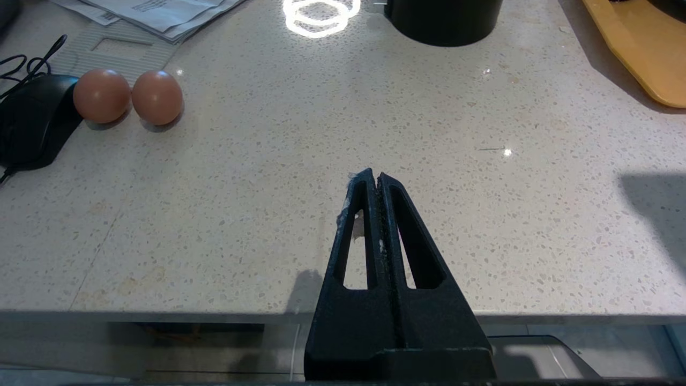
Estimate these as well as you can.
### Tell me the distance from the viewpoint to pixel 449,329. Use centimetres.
approx. 7.4 cm

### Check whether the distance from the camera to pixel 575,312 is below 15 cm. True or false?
false

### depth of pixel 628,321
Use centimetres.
approx. 26.0 cm

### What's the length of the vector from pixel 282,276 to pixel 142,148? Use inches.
approx. 7.9 in

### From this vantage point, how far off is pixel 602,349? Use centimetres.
approx. 103.2 cm

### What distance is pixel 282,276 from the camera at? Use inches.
approx. 10.8 in

